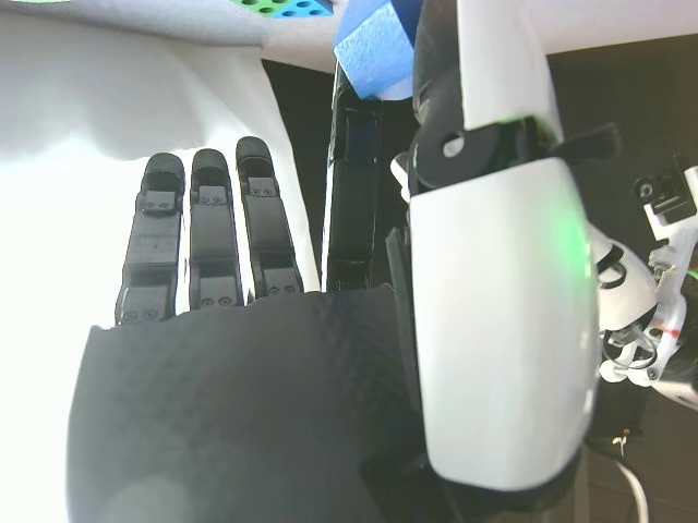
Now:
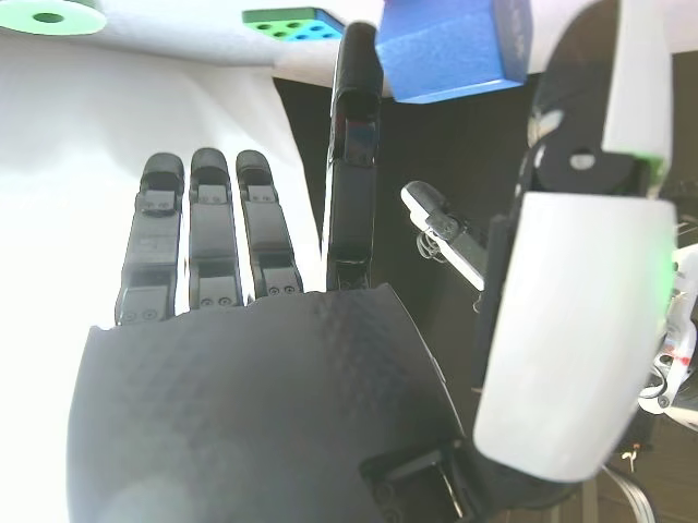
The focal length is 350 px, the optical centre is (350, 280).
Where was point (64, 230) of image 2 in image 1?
[46, 211]
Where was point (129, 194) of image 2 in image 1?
[113, 175]
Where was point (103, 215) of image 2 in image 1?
[86, 196]
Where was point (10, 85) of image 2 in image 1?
out of view
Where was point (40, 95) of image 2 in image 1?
[19, 72]
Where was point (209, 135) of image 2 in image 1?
[198, 119]
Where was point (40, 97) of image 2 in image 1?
[19, 74]
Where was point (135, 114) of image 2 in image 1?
[119, 94]
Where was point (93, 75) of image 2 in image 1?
[74, 53]
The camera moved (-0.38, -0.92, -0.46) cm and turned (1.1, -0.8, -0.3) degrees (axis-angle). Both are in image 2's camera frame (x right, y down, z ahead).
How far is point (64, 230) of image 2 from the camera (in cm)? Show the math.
Match in image 1: (46, 211)
Lens distortion: too large to triangulate
Estimated depth: about 25.6 cm
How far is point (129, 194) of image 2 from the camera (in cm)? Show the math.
Match in image 1: (113, 175)
Lens distortion: too large to triangulate
Estimated depth: about 28.6 cm
